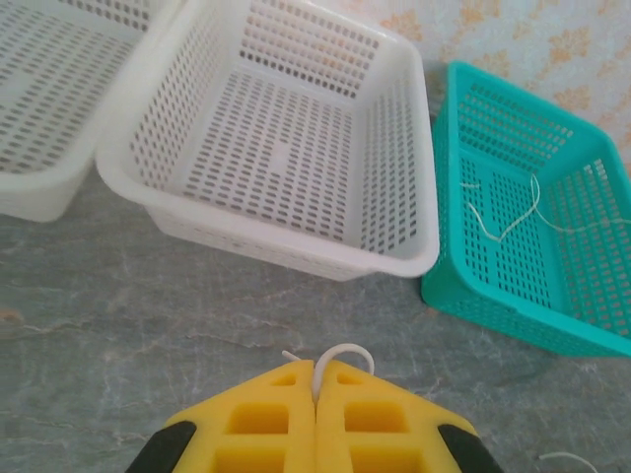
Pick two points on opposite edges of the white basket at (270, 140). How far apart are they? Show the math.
Physical size ≈ 27.4 cm
Edges: (117, 86), (433, 171)
Apparent size = √((433 − 117)² + (171 − 86)²) = 327 px
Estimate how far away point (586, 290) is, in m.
0.45
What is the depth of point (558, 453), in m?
0.37
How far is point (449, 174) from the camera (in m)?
0.37
